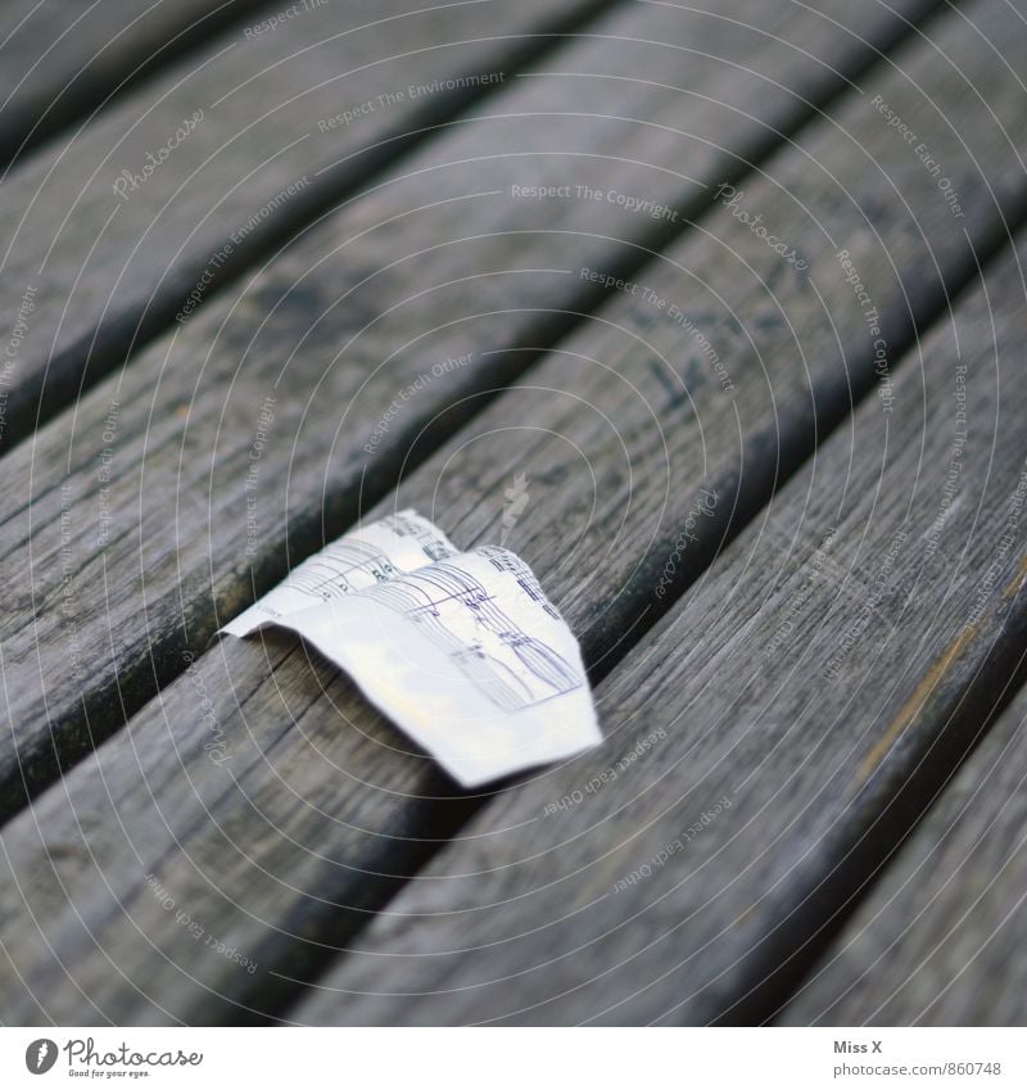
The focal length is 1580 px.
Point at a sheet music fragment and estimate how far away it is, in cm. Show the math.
Position in the image: (442, 646)
Edge pixels: (306, 561), (598, 741)
Apparent size = √((598 − 306)² + (741 − 561)²) = 343 px
True size ≈ 8.0 cm
Distance from the camera = focal length × true size / apparent size = 1580 × 8.0 / 343 = 36.9 cm
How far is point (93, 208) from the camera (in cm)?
46.5
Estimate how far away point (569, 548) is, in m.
0.40
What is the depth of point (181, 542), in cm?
39.4
